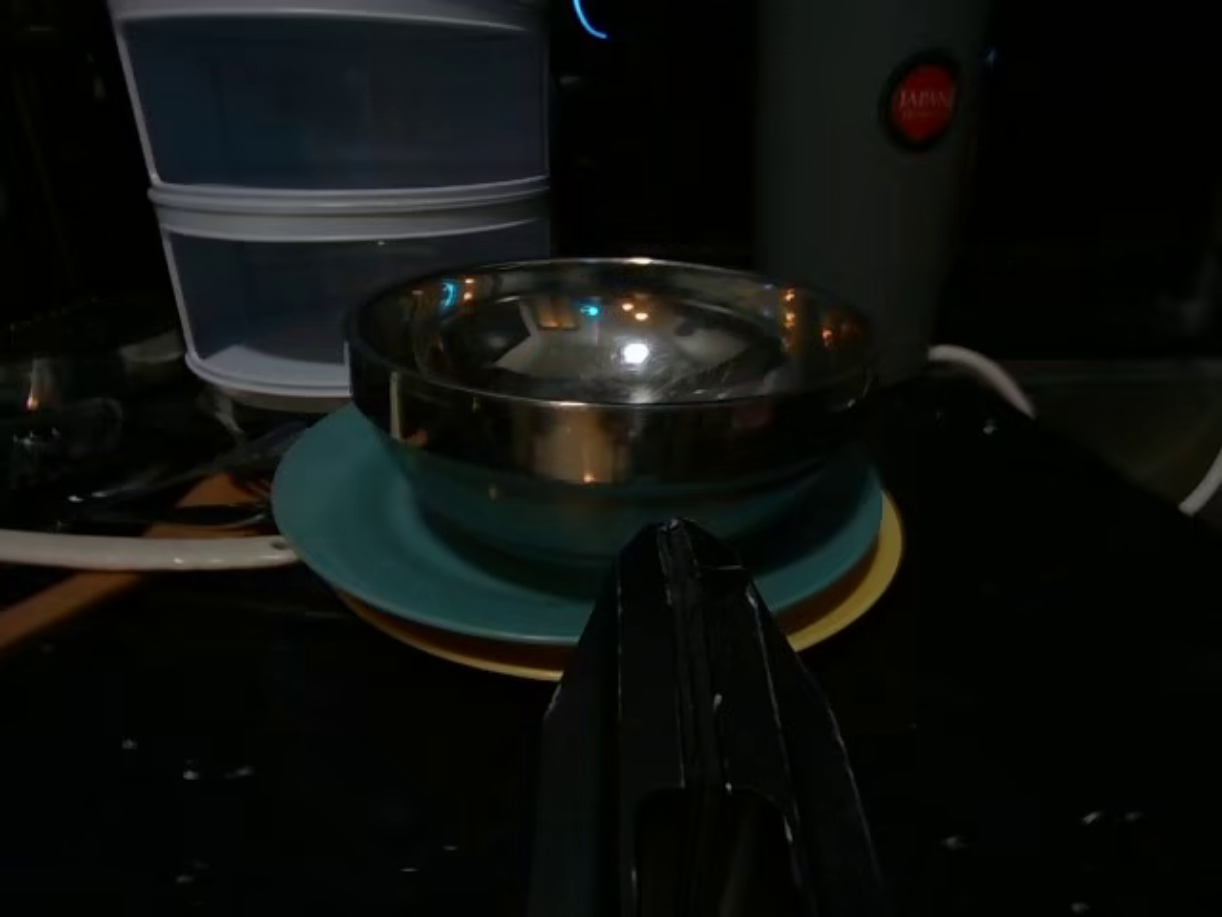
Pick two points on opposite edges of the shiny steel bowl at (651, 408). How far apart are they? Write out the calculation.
Real size ≈ 14.5 cm
Opposite edges: (365, 415), (860, 403)
Size in the image = √((860 − 365)² + (415 − 403)²) = 495 px
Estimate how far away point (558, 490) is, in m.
0.21
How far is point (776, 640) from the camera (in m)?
0.08
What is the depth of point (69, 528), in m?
0.30
